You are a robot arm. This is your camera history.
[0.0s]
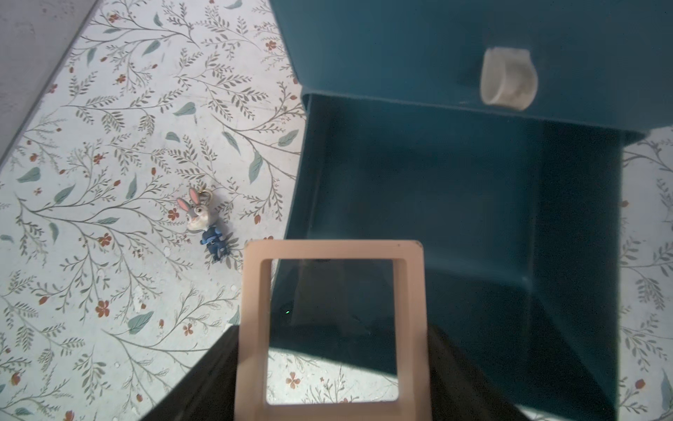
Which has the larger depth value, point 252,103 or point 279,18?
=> Point 252,103 is further.
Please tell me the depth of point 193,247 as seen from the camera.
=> Approximately 28.6cm.
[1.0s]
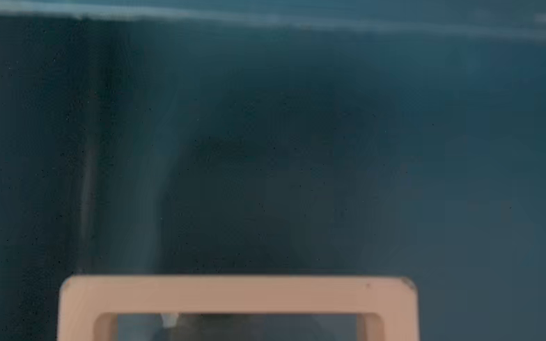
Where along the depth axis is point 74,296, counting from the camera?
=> I'd say 7.8cm.
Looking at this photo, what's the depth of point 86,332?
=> About 7.6cm from the camera.
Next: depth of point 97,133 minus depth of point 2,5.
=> Point 97,133 sits 6.7cm further back.
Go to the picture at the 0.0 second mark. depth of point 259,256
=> That's 8.3cm.
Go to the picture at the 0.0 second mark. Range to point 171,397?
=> 6.0cm, roughly.
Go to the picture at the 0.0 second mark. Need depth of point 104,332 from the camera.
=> Somewhere near 27.4cm.
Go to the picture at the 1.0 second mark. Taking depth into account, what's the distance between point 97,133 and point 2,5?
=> My estimate is 6.9cm.
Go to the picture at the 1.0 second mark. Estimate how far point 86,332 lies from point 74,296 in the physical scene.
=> I get 0.6cm.
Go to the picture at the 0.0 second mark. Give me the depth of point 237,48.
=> I'd say 33.9cm.
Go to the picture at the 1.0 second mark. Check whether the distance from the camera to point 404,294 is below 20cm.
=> yes
